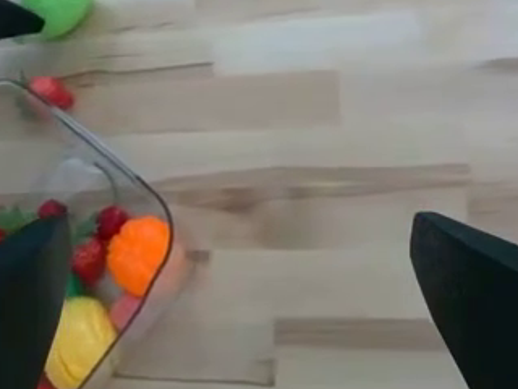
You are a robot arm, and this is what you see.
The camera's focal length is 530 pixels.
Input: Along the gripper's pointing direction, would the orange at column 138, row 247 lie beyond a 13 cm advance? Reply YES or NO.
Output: YES
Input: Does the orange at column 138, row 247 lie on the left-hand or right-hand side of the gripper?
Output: Left
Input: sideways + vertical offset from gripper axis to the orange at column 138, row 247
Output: 5.6 cm to the left; 12.8 cm down
